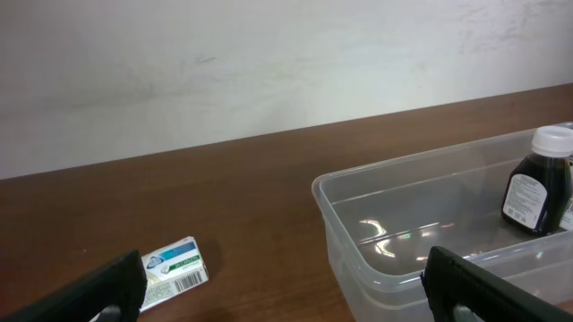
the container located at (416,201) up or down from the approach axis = down
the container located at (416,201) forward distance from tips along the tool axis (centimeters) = 19.5
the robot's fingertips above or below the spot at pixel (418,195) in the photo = below
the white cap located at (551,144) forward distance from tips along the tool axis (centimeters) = 17.9
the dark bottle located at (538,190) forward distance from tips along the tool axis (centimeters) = 17.4
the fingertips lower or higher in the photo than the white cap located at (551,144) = lower
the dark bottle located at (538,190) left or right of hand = right
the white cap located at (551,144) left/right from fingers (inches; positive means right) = 9.8
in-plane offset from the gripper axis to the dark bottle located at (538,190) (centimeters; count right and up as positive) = 25.0, -8.0
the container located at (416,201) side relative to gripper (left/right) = right
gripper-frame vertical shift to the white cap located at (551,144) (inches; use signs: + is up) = -1.2
